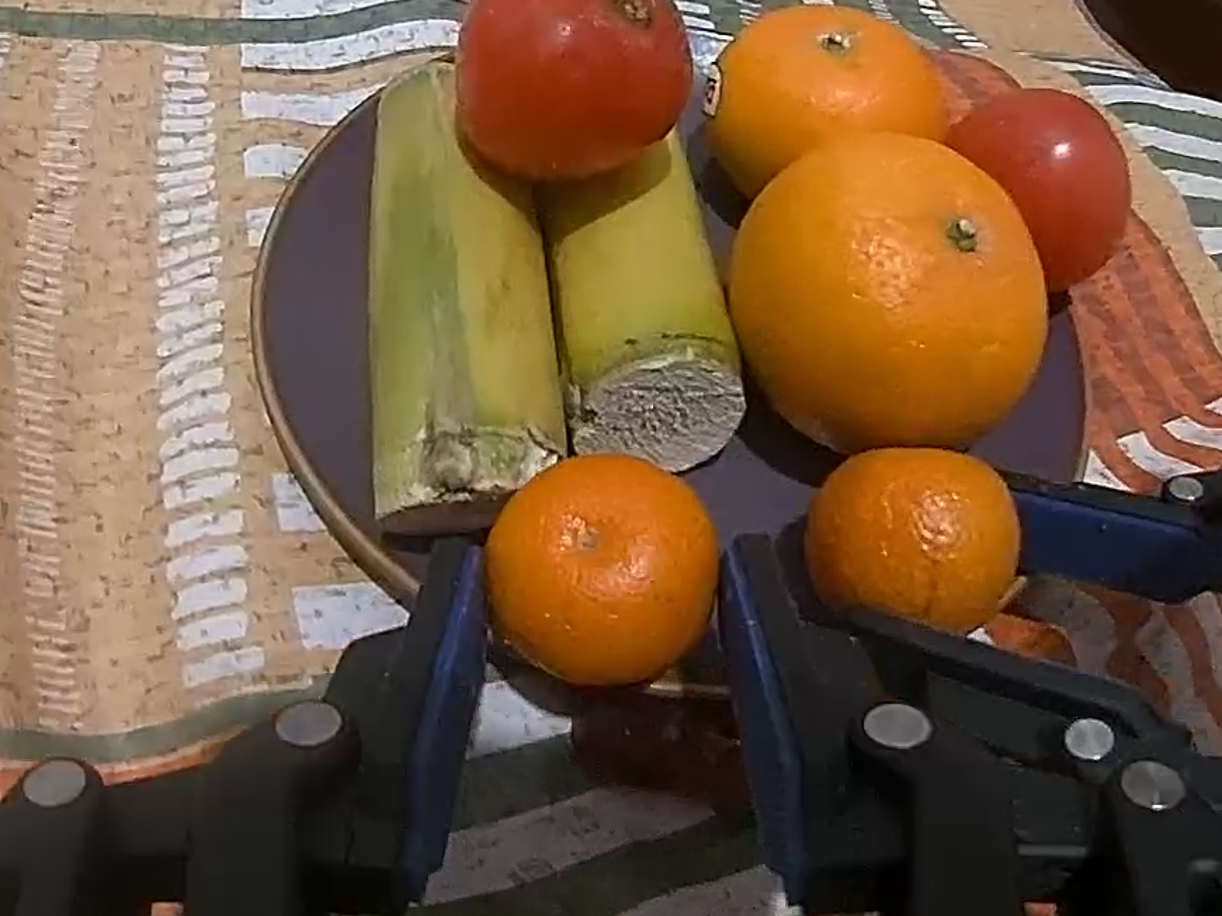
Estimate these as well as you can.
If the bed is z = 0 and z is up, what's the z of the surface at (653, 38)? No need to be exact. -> 6 centimeters
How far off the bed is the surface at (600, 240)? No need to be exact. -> 2 centimeters
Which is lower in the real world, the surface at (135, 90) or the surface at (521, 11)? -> The surface at (135, 90)
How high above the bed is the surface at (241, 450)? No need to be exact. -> 0 centimeters
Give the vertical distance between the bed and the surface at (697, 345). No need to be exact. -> 3 centimeters
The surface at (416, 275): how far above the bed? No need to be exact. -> 3 centimeters
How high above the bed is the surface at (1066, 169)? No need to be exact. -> 5 centimeters
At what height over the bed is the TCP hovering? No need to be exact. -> 3 centimeters
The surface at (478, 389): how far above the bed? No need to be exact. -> 3 centimeters
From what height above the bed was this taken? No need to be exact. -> 15 centimeters
